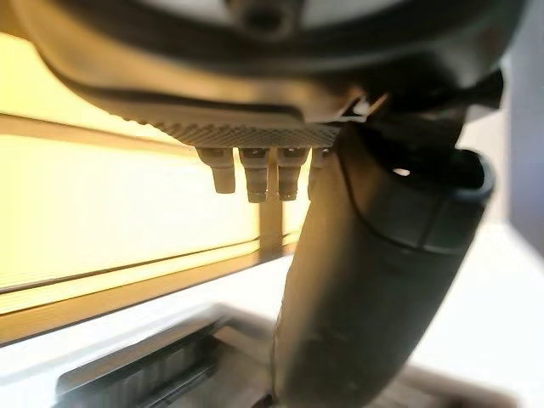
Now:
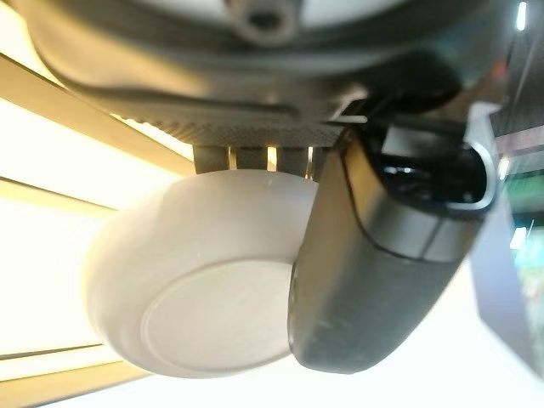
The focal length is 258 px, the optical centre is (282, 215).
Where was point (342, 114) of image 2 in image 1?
on the gripper
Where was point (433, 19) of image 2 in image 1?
on the gripper
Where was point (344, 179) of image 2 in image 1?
on the gripper
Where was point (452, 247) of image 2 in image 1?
on the gripper
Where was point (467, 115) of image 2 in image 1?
on the gripper
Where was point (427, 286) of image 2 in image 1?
on the gripper
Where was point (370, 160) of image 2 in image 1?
on the gripper
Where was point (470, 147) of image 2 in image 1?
on the gripper
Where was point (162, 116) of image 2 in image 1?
on the gripper
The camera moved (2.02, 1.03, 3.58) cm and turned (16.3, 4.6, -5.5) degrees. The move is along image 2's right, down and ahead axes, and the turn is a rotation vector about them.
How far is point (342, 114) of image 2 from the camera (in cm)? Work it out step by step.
In image 1: it moves with the camera, so can't triangulate
Depth by eye ≈ 5.9 cm
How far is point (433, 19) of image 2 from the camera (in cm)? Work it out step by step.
In image 1: it moves with the camera, so can't triangulate
Depth by eye ≈ 4.1 cm
